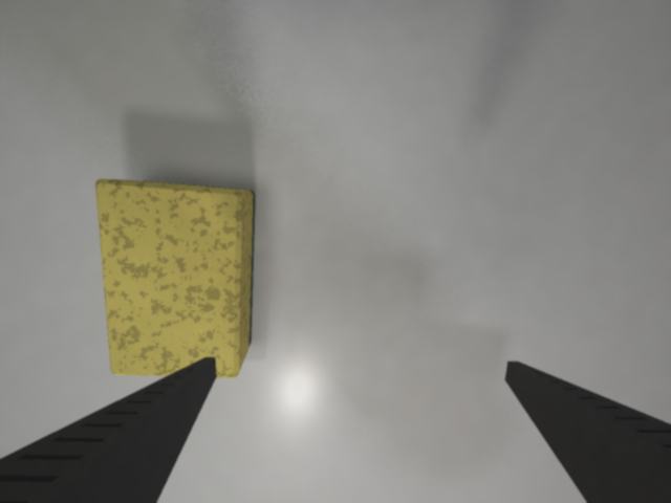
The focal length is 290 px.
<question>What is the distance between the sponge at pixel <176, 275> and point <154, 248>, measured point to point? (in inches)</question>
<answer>0.6 in.</answer>
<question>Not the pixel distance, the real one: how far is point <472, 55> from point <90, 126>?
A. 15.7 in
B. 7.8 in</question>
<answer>B</answer>
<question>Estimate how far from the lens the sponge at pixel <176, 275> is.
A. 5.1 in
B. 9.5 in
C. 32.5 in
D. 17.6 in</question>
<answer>A</answer>
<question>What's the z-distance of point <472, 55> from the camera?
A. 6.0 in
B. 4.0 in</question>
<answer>A</answer>
